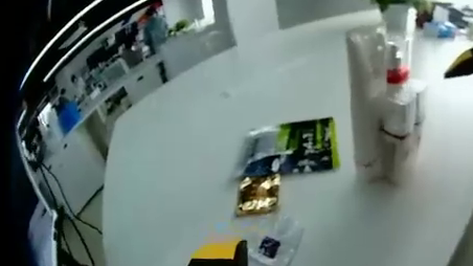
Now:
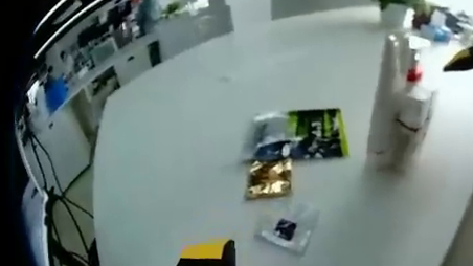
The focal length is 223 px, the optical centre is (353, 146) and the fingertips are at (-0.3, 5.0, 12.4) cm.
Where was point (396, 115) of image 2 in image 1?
[379, 123]
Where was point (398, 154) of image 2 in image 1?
[387, 164]
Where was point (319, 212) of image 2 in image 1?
[304, 229]
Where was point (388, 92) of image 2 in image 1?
[365, 98]
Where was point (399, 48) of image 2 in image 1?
[369, 48]
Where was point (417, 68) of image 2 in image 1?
[401, 68]
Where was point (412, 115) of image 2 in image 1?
[397, 122]
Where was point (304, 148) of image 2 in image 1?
[294, 162]
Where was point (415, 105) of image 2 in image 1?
[399, 110]
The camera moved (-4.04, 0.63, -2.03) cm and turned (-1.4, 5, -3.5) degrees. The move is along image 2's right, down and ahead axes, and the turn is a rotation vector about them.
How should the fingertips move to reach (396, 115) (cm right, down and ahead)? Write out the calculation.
Same point in image 1: (379, 123)
Lens distortion: small
With the camera's turn undone = (379, 123) rotated by (1.4, -5, 3.5) degrees = (361, 119)
Shift in x = 361 − 396 = -35 px
Pixels from centre = 361 − 353 = 8 px
Depth = (focal length × move right − pixels from centre × move ahead) / shift = (223 × (-4.04) − 8 × (-2.03)) / (-35) = (-900.92 − (-16.24)) / (-35) = -884.68 / (-35) = 25.3 cm
Right of the camera = (x − centre x) × depth / focal length = (396 − 353) × 25.3 / 223 = 4.9 cm
Down from the camera = (y − centre y) × depth / focal length = (115 − 146) × 25.3 / 223 = -3.5 cm
Offset = (right, down, depth) − fingertips = (4.9, -3.5, 25.3) − (-0.3, 5.0, 12.4) = (5.2, -8.5, 12.9) cm
Between the fingers? no
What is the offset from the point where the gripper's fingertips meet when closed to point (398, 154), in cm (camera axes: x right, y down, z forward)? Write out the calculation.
Same point in image 1: (387, 164)
Lens distortion: small
With the camera's turn undone = (387, 164) rotated by (1.4, -5, 3.5) degrees = (366, 160)
Shift in x = 366 − 398 = -32 px
Pixels from centre = 366 − 353 = 13 px
Depth = (focal length × move right − pixels from centre × move ahead) / shift = (223 × (-4.04) − 13 × (-2.03)) / (-32) = (-900.92 − (-26.39)) / (-32) = -874.53 / (-32) = 27.3 cm
Right of the camera = (x − centre x) × depth / focal length = (398 − 353) × 27.3 / 223 = 5.5 cm
Down from the camera = (y − centre y) × depth / focal length = (154 − 146) × 27.3 / 223 = 1.0 cm
Offset = (right, down, depth) − fingertips = (5.5, 1.0, 27.3) − (-0.3, 5.0, 12.4) = (5.8, -4.0, 14.9) cm
Between the fingers? no
